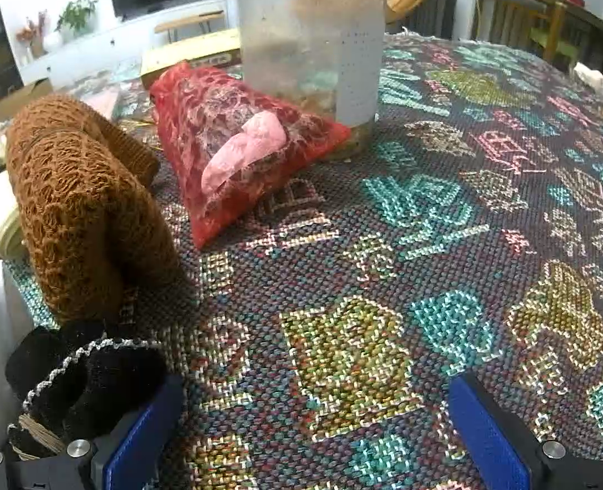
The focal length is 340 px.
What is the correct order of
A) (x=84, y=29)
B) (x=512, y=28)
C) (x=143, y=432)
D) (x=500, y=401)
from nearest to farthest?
(x=143, y=432), (x=500, y=401), (x=512, y=28), (x=84, y=29)

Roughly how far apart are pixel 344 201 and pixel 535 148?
0.174 meters

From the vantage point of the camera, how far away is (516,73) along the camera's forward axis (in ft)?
1.146

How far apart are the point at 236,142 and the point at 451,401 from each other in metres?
0.132

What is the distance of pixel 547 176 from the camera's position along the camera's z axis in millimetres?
189

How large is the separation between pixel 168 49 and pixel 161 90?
0.252 m

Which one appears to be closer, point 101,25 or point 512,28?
point 512,28

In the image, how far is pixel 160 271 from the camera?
13.1 cm

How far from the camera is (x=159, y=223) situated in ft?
0.385

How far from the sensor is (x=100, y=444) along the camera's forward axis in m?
0.063

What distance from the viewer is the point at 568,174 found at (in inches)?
7.57

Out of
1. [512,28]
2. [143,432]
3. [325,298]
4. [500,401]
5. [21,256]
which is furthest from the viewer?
[512,28]

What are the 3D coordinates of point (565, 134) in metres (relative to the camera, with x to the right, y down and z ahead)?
(0.243, -0.111, 0.238)

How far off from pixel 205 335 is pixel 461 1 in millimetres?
2541

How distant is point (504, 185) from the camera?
0.179m

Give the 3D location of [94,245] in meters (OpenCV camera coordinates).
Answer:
(-0.064, -0.001, 0.092)

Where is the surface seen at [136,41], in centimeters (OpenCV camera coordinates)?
(-122.9, -155.8, 203.9)

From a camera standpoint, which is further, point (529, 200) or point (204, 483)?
point (529, 200)

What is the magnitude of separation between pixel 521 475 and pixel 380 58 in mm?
194

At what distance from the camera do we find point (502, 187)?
0.177 meters

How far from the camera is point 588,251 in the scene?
14.4 cm

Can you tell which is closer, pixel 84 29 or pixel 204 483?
pixel 204 483

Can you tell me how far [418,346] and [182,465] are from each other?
3.61 inches
